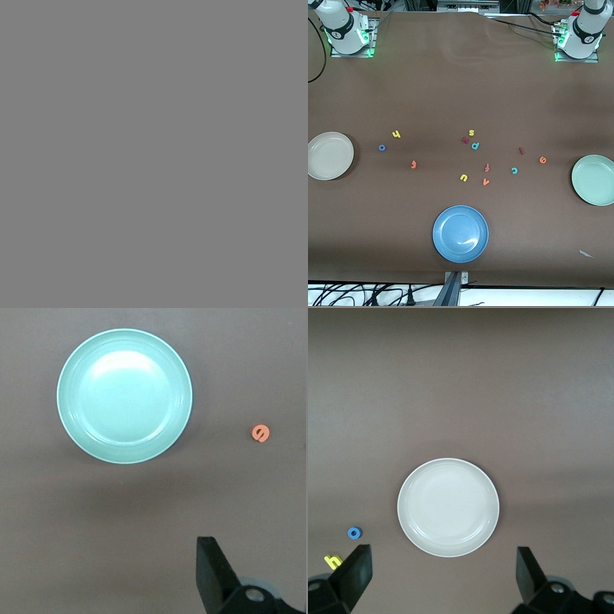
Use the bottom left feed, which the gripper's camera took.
Wider than 30 centimetres? I mean the green plate @ 125,394. True or false?
=> false
